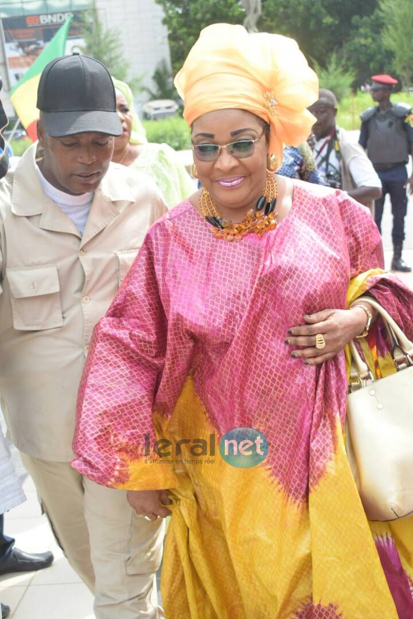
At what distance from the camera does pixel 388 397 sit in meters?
2.34

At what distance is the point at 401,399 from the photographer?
232 cm

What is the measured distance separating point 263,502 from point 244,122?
3.91 ft

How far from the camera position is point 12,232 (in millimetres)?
2844

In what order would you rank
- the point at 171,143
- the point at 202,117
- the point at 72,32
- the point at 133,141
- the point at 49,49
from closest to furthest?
the point at 202,117
the point at 133,141
the point at 49,49
the point at 171,143
the point at 72,32

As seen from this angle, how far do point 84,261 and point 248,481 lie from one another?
101cm

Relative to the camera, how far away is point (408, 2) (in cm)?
4034

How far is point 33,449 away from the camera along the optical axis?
3.02 meters

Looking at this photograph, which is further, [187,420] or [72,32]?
[72,32]

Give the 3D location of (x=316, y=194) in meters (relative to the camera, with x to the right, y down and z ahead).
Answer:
(0.36, -0.38, 2.55)

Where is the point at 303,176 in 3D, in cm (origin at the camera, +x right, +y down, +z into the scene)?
(60, -82, 481)

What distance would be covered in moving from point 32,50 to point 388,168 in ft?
163

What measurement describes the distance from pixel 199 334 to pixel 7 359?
0.91 metres

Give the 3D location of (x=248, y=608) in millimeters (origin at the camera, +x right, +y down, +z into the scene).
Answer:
(137, 991, 2572)

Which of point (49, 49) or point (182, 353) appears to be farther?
point (49, 49)

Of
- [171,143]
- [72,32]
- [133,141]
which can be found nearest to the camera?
[133,141]

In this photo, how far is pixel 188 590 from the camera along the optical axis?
2.68 metres

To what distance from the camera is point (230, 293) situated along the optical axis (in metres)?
2.42

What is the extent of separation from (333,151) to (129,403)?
3705 mm

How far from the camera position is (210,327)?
2.42 metres

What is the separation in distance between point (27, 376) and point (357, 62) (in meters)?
49.0

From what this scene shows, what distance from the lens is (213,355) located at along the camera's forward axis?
250 centimetres
